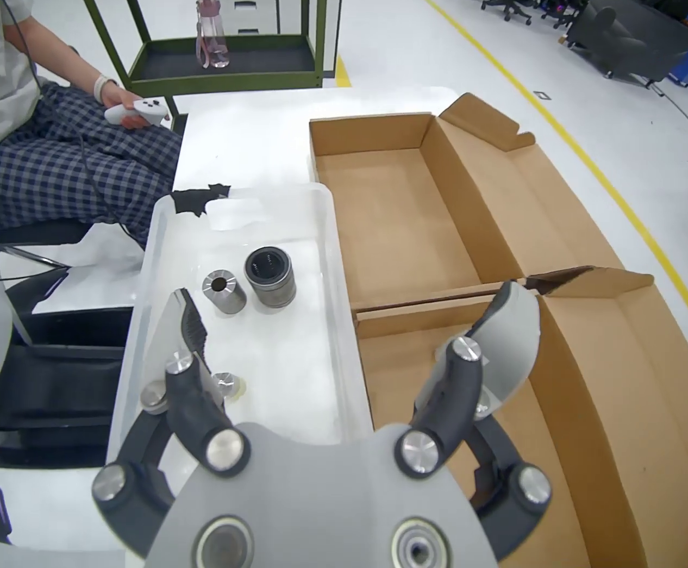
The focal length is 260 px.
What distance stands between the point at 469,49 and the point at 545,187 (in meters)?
2.638

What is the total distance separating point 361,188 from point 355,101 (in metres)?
0.259

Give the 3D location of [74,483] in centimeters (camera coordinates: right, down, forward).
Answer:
(-47.8, 35.8, 40.3)

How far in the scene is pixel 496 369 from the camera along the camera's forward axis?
0.286 ft

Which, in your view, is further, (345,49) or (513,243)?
(345,49)

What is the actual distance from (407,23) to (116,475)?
3.439 m

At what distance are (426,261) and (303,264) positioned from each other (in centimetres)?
17.6

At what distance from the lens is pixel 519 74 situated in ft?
6.625

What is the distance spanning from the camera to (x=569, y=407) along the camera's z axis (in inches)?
10.63

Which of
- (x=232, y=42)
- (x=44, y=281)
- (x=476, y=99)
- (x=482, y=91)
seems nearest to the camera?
(x=476, y=99)

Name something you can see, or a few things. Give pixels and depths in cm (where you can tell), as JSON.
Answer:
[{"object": "metal cylinder", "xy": [223, 291], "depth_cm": 28.4}, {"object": "black-ringed bearing", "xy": [270, 276]}]

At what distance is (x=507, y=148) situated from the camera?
0.508 meters

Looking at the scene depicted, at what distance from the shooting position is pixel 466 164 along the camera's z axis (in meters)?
0.374

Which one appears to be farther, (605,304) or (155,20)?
(155,20)

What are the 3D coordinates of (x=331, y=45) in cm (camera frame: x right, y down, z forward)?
(-8.6, -155.2, 156.0)

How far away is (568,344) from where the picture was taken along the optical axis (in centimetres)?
26.8

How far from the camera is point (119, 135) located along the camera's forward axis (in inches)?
20.34

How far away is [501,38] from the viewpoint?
2.369 metres
